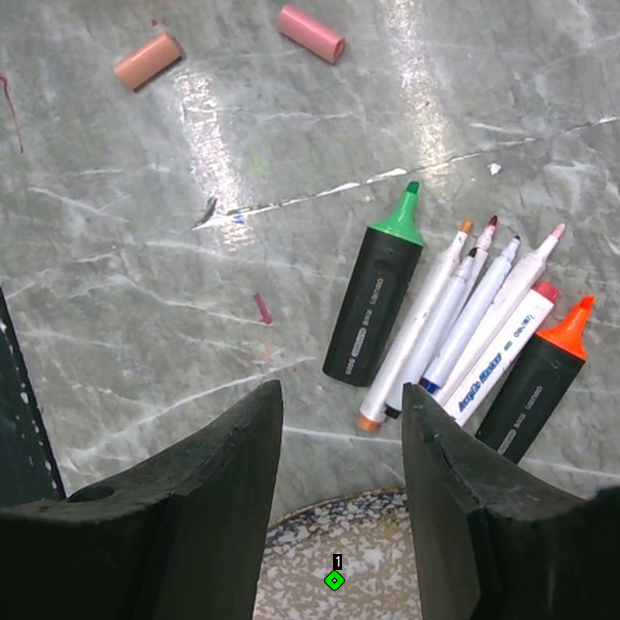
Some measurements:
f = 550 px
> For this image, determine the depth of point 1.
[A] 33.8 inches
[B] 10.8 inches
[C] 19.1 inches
B
